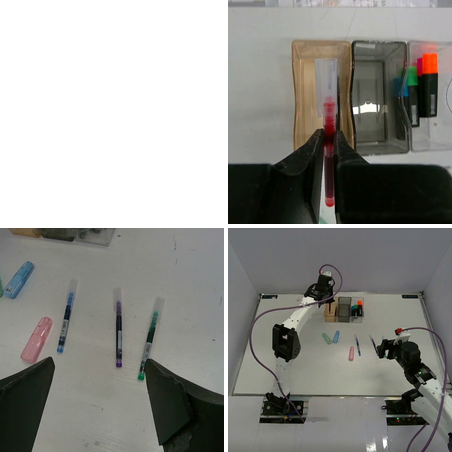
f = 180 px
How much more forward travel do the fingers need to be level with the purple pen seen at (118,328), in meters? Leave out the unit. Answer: 0.127
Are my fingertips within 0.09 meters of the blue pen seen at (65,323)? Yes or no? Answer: No.
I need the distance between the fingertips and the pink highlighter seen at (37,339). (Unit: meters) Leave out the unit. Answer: 0.202
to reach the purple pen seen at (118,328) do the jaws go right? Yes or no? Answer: Yes.
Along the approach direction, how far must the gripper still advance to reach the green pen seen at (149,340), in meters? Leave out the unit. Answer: 0.105
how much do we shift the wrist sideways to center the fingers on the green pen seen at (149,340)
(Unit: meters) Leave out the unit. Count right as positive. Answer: 0.074
